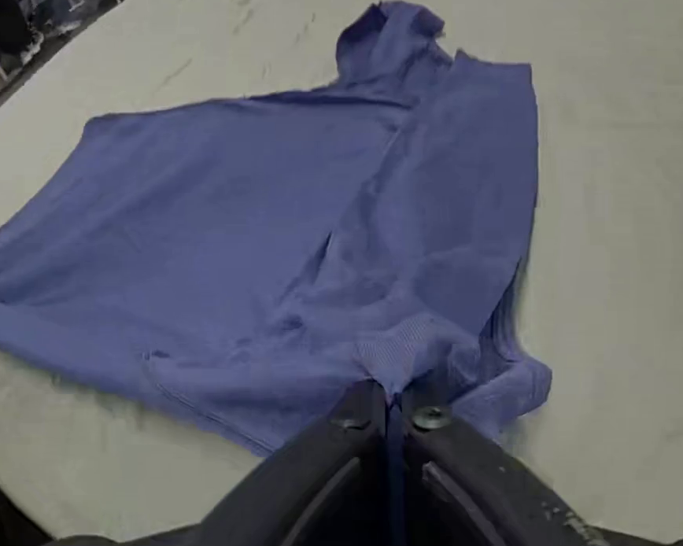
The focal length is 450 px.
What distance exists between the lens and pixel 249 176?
411mm

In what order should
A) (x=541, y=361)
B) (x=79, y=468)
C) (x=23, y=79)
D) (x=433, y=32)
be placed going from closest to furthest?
(x=541, y=361), (x=79, y=468), (x=433, y=32), (x=23, y=79)

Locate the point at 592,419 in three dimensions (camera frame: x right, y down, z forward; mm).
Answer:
(136, 88, 218)

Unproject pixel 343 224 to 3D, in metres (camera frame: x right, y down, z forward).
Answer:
(0.001, -0.036, 0.336)

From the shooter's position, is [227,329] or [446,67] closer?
[227,329]

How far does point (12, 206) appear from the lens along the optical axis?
0.515m

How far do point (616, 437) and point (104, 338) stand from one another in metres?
0.360

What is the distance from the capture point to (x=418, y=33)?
0.465 metres

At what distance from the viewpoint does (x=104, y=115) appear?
0.575 meters

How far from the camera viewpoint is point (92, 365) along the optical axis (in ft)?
1.021

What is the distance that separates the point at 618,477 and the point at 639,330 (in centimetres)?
9.3

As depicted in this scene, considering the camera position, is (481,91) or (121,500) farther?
(481,91)

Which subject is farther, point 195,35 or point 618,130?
point 195,35

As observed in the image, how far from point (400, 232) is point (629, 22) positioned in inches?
17.31

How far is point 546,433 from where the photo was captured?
0.730 ft

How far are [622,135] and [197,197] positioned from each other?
396 mm

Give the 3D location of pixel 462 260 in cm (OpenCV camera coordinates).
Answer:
(7.9, -0.7, 28.5)

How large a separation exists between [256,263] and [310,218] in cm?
5.7

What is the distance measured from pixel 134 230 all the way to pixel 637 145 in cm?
46.8

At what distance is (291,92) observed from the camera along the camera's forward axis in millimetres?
465

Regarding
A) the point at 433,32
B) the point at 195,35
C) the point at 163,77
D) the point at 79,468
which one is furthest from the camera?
the point at 195,35

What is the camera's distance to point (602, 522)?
0.612ft

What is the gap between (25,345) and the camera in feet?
1.115
